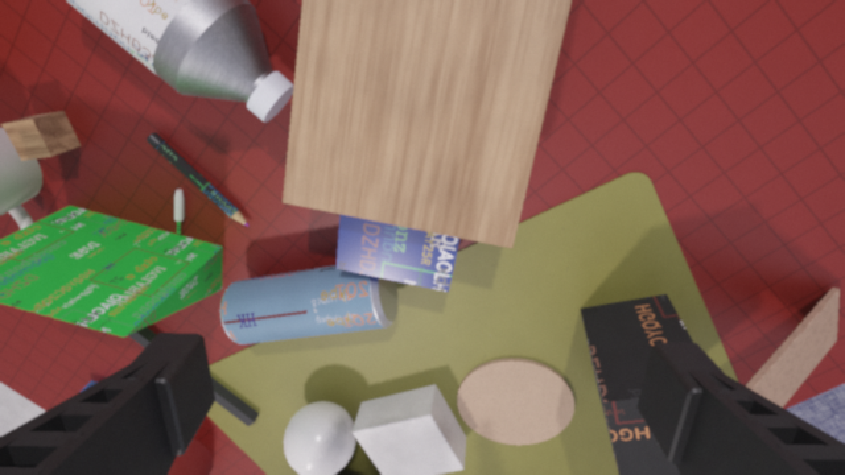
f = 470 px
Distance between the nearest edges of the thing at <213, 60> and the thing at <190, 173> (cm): 7
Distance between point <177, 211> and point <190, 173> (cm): 4
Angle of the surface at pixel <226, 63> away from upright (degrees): 50
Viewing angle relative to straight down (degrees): 29
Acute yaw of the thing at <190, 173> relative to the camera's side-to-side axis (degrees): 47
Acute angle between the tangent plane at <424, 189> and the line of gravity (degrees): 77
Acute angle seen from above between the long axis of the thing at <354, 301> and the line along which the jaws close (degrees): 16
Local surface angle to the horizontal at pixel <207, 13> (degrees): 45
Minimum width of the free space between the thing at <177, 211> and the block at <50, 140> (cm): 8
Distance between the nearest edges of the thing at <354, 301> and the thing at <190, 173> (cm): 4
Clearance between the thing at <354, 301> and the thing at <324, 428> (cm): 9
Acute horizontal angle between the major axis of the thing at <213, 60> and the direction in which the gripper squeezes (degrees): 40
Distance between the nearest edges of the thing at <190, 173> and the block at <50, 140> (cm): 6
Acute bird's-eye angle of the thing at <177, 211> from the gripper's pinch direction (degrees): 76
